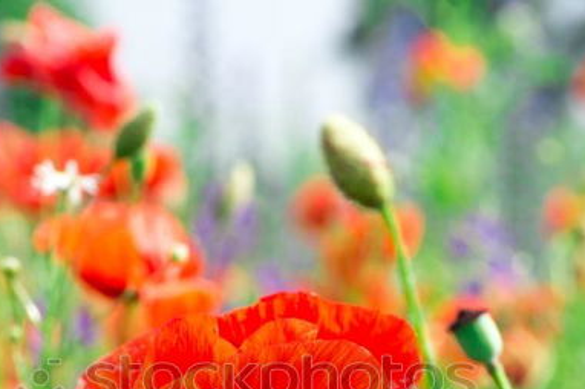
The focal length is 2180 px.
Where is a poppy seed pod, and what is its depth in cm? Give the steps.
Position in the image: (357, 163)
Edge pixels: (330, 118), (383, 205)
Span in pixels = √((383 − 330)² + (205 − 118)²) = 102 px
True span ≈ 2.3 cm
Depth = focal length × true span / span in pixels = 2180 × 2.3 / 102 = 49.2 cm
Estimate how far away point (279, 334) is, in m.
0.449
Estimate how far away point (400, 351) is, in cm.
46.6
